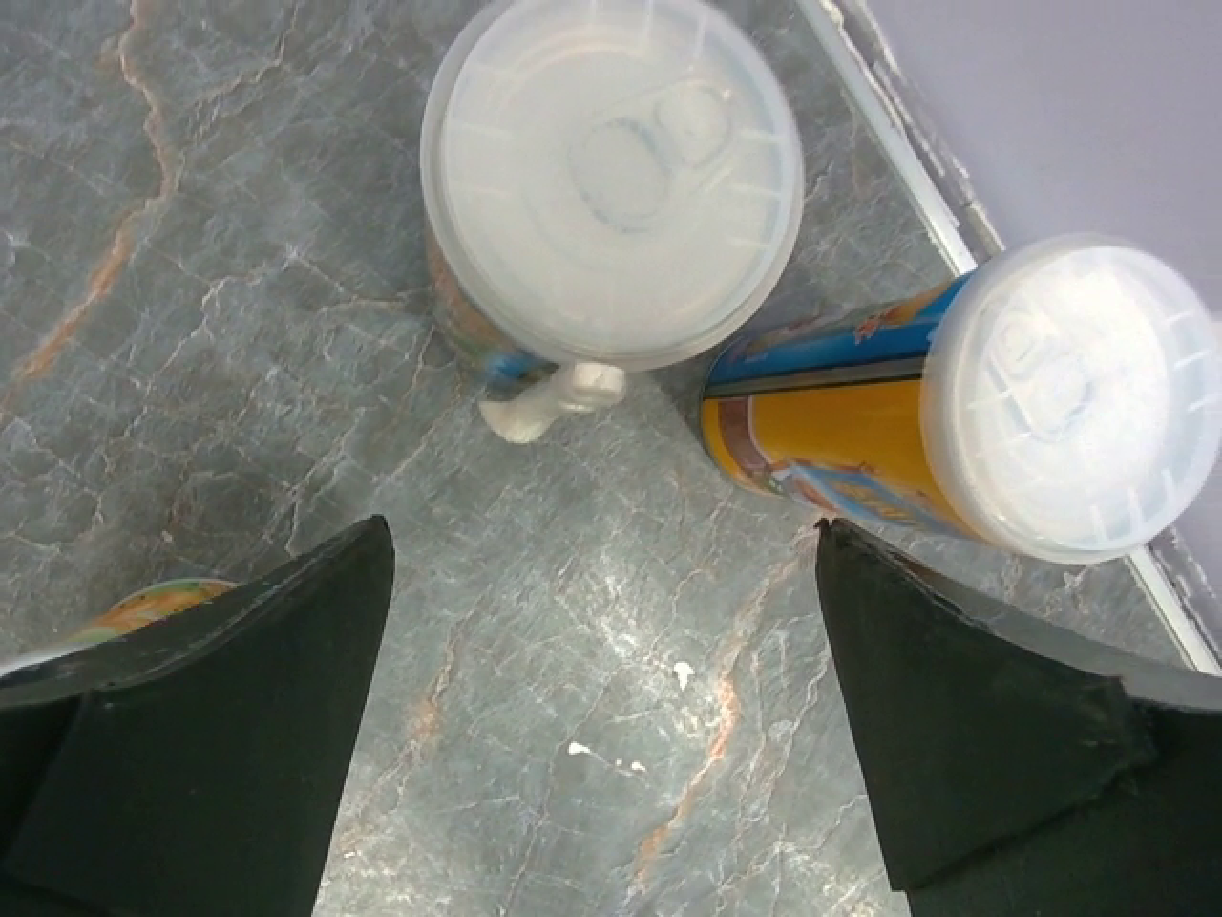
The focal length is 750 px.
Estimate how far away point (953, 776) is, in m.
0.092
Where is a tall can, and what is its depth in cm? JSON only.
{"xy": [1028, 405], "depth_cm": 14.5}
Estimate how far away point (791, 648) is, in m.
0.291
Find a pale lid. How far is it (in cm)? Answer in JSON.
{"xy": [621, 157], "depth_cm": 12.6}
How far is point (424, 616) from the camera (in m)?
0.258
